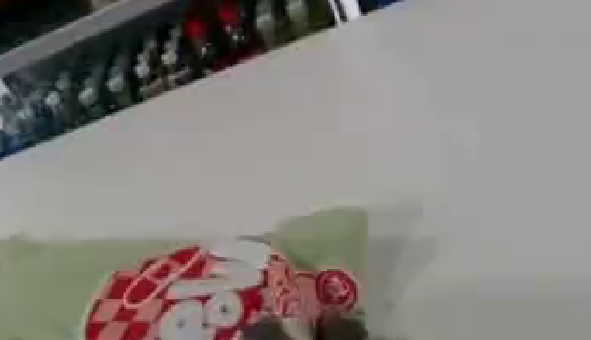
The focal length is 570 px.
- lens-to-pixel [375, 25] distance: 45.0cm
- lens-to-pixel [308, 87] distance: 41.2cm
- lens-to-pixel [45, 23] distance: 120.4cm
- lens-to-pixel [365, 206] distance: 28.8cm
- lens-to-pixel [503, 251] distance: 23.3cm
